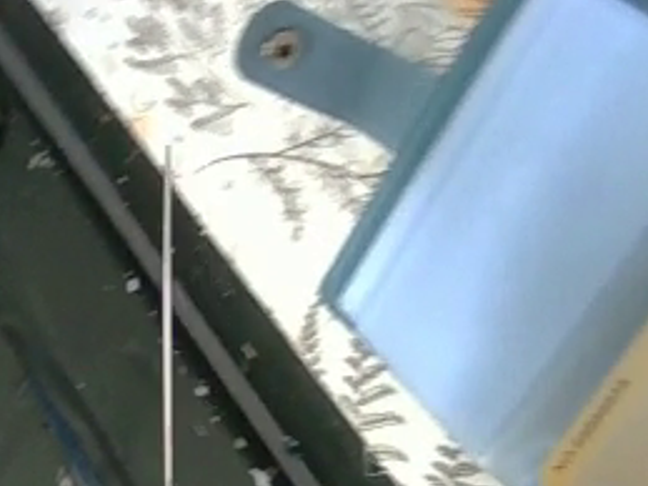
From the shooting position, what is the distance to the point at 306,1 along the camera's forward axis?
320mm

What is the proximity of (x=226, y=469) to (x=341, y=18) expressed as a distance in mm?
132

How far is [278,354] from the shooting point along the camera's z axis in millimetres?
311

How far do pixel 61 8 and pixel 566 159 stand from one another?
0.230m

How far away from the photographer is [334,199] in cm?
30.3

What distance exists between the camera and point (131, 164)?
36.9 centimetres

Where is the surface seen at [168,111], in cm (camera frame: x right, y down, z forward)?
(-5.1, -4.2, 35.6)

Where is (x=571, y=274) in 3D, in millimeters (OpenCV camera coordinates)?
(51, 7, 239)

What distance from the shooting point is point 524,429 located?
243 millimetres

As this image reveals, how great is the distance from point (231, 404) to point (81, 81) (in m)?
0.143

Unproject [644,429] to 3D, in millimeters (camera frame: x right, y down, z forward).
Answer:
(61, 36, 214)

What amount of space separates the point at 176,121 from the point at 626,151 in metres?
0.161

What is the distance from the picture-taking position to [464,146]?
0.866 ft

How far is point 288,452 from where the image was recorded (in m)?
0.305

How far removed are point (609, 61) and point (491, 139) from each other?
0.100 ft

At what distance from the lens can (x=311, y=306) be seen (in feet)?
0.993

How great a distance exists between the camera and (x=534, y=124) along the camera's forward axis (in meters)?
0.252

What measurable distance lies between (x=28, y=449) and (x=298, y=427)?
12.6 cm
